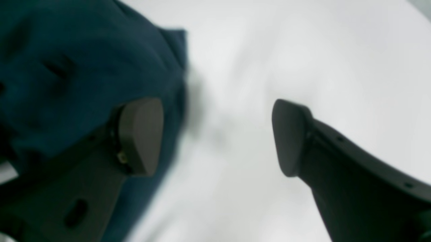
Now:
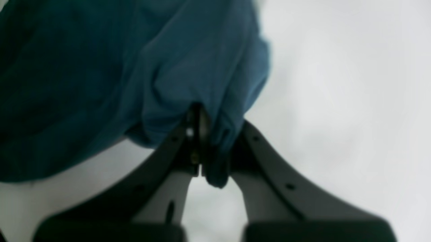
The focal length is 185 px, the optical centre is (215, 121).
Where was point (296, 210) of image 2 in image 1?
on the gripper
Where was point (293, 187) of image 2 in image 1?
on the gripper
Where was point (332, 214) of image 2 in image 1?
on the gripper
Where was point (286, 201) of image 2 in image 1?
on the gripper
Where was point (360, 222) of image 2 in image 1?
on the gripper
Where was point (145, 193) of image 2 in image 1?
on the gripper
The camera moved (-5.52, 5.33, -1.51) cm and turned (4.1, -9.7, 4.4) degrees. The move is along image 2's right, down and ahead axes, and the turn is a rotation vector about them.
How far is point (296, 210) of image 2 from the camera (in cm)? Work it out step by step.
Match in image 1: it moves with the camera, so can't triangulate
Estimated depth: about 4.9 cm
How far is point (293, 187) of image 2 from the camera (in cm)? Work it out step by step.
Match in image 1: it moves with the camera, so can't triangulate
Estimated depth: about 5.9 cm
